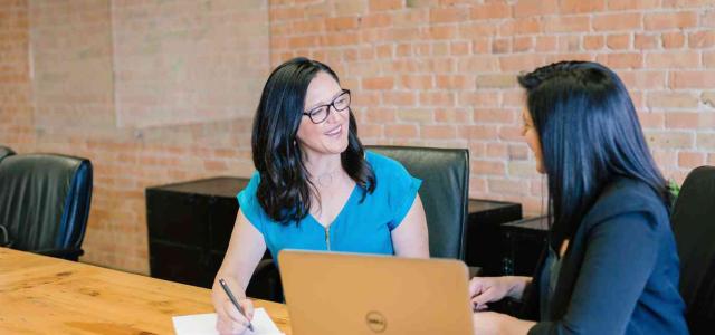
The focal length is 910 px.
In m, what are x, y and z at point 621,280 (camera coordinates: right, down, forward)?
(0.42, 0.18, 1.45)

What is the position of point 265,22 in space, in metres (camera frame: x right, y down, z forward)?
(-0.45, -0.71, 4.43)

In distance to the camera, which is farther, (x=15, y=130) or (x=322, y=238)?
(x=15, y=130)

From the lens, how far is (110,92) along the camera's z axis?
534cm

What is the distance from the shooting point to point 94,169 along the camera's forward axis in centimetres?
552

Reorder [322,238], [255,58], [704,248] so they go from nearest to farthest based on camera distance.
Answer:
[704,248] < [322,238] < [255,58]

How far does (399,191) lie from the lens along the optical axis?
93.9 inches

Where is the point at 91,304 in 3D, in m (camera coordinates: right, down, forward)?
(-0.65, 0.33, 2.22)

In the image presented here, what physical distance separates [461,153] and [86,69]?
3538 millimetres

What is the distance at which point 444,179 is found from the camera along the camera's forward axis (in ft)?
8.27

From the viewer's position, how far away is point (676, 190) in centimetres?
193

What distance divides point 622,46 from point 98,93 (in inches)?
130

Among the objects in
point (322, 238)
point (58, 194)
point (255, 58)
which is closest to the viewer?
point (322, 238)

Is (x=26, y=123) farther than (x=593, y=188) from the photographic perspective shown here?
Yes

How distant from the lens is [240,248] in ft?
7.73

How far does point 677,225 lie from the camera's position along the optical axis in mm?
1936

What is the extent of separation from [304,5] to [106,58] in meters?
1.60

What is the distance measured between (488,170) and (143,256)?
8.22 feet

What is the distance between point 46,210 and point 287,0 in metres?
1.65

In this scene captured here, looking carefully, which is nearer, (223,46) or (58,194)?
(58,194)

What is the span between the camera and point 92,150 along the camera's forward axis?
5547 mm

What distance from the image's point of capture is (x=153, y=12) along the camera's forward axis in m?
4.96

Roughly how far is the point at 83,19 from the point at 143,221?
4.11ft
